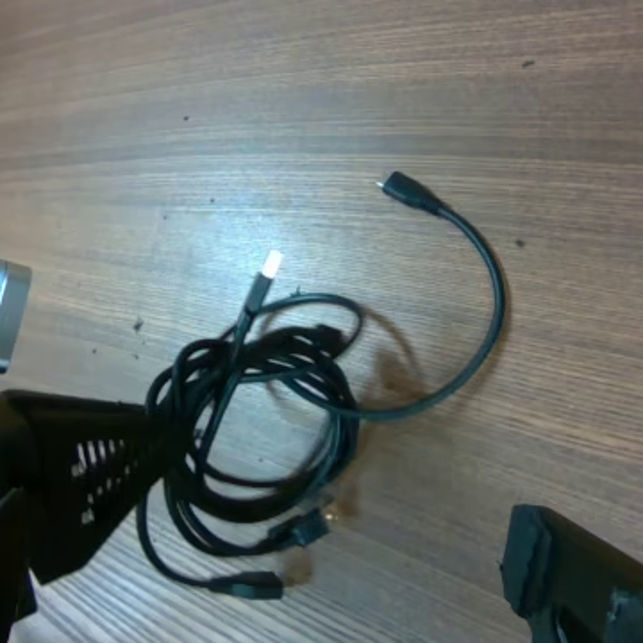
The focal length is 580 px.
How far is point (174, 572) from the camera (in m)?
0.393
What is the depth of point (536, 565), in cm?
8.7
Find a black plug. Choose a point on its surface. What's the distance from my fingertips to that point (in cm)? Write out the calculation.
Where the fingertips would meet: pixel (273, 532), depth: about 9.5 cm
Black plug: pixel (400, 186), depth: about 36.2 cm
Ahead = object depth - fingertip depth = 36.2 - 9.5 = 26.7 cm
Right of the fingertips: about 7.9 cm
Down from the fingertips: about -11.8 cm
Total distance = sqrt(ahead^2 + right^2 + down^2) = sqrt(26.7^2 + 7.9^2 + (-11.8)^2) = 30.2 cm
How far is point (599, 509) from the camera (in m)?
0.278
